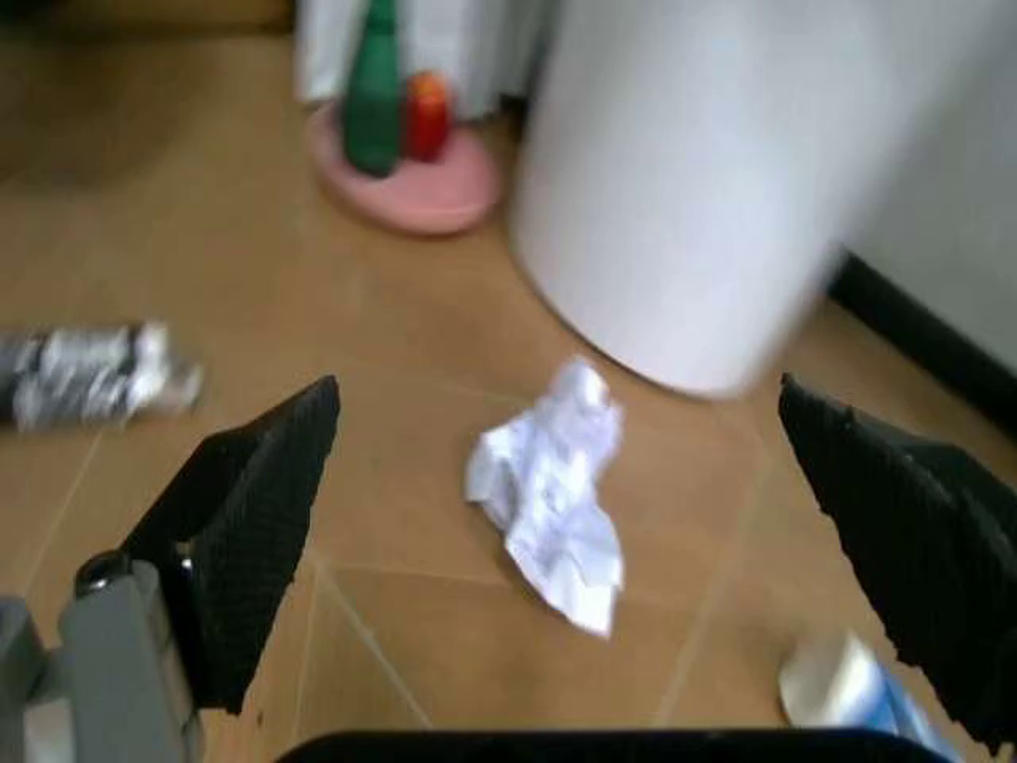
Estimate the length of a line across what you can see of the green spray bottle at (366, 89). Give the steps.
Actual span ≈ 5.7 cm
Edges: (345, 89), (401, 89)
Span in pixels = 401 - 345 = 56 px
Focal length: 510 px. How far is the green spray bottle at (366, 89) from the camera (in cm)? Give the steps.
Depth = focal length * actual span / span in pixels = 510 * 5.7 / 56 = 51.9 cm
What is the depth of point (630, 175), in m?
0.461
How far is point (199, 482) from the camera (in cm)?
7.6
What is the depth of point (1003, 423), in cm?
72.8
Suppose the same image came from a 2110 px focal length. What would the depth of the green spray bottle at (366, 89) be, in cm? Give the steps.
Depth = focal length * actual span / span in pixels = 2110 * 5.7 / 56 = 214.8 cm
